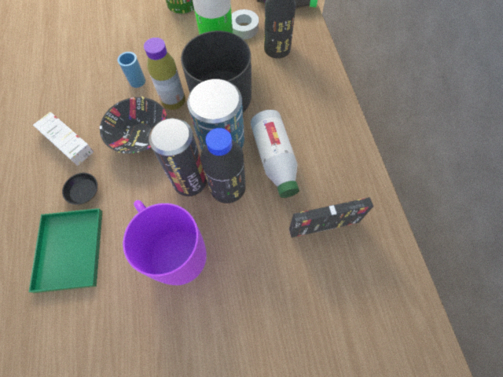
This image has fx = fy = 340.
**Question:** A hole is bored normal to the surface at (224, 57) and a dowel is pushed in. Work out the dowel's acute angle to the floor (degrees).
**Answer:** 0°

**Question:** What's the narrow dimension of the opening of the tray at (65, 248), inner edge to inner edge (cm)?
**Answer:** 8.2 cm

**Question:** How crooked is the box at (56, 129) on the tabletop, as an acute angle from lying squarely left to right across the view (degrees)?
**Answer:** 40°

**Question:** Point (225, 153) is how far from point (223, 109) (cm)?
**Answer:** 7.7 cm

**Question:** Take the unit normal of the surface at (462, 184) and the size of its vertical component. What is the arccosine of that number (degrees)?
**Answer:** 90°

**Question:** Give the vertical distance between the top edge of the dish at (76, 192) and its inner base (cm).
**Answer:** 1.0 cm

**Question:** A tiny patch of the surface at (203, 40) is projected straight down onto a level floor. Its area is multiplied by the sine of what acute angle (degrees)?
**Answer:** 0°

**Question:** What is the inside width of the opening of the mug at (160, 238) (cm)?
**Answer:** 8.3 cm

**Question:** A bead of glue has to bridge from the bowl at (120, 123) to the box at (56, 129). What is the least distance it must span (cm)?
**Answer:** 2.8 cm

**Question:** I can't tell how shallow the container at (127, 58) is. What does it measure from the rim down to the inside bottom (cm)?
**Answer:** 5.0 cm

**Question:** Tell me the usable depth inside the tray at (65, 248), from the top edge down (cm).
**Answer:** 1.0 cm

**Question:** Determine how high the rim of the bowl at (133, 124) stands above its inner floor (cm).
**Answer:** 3.1 cm

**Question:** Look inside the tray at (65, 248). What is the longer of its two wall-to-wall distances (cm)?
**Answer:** 10.8 cm

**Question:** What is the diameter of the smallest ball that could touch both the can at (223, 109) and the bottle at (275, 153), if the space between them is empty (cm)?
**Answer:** 1.4 cm

